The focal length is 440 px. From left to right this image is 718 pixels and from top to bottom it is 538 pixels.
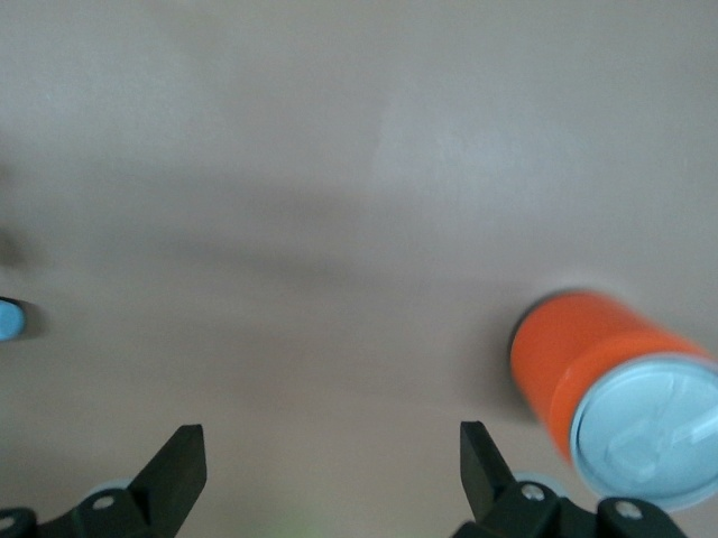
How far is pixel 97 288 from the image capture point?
65.4 cm

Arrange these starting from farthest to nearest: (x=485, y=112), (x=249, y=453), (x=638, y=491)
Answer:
(x=249, y=453) → (x=485, y=112) → (x=638, y=491)

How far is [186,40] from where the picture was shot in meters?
0.56

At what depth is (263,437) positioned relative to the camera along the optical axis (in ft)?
2.26

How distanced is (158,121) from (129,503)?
59.2 cm

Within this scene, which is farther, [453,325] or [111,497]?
[453,325]

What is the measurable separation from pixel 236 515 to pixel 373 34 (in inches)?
30.25

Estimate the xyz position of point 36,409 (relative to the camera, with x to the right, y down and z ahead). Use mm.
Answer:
(-541, 231, 714)

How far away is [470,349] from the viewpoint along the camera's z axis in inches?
24.57

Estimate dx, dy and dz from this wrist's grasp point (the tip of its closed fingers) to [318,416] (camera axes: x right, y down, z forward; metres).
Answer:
(-0.057, 0.166, 0.508)

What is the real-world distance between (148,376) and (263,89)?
469mm

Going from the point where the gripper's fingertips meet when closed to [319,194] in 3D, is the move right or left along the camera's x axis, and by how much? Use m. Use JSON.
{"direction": "left", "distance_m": 0.047}

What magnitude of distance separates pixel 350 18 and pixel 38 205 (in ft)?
1.70

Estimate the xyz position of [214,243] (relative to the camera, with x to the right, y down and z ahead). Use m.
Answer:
(-0.211, -0.039, 0.622)

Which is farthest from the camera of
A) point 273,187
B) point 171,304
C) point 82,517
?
point 171,304

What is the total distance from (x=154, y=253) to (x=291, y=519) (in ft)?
1.59

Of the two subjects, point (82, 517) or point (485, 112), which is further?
point (485, 112)

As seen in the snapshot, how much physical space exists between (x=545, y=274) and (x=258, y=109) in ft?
1.46

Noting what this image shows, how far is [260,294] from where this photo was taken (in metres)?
0.63

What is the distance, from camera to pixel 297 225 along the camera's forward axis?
605mm

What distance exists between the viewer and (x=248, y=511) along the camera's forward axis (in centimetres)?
72.4

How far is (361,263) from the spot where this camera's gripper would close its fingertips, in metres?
0.45

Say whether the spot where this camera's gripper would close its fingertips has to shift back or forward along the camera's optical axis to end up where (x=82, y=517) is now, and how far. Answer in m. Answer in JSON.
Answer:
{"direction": "back", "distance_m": 0.065}

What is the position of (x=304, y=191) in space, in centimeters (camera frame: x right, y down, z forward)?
(-7.8, -10.9, 59.3)

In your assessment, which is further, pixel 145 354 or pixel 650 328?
pixel 145 354

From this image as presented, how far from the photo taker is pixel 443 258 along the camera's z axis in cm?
59.7

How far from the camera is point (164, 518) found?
0.12 metres
